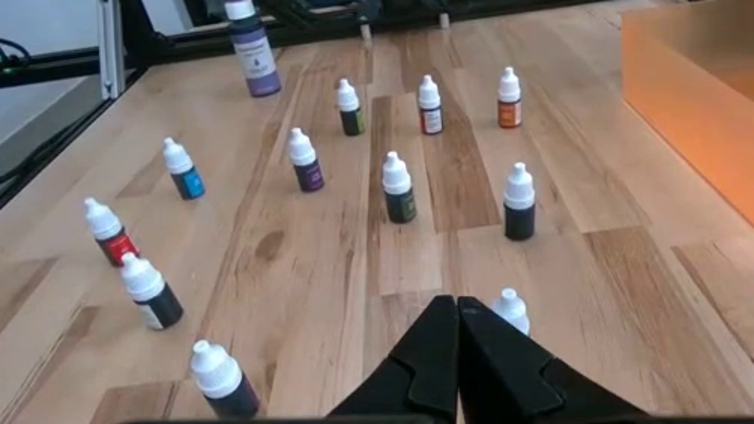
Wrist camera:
Of the white cap at (217, 372) and the white-capped bottle at (153, 296), the more distant from the viewpoint is the white-capped bottle.
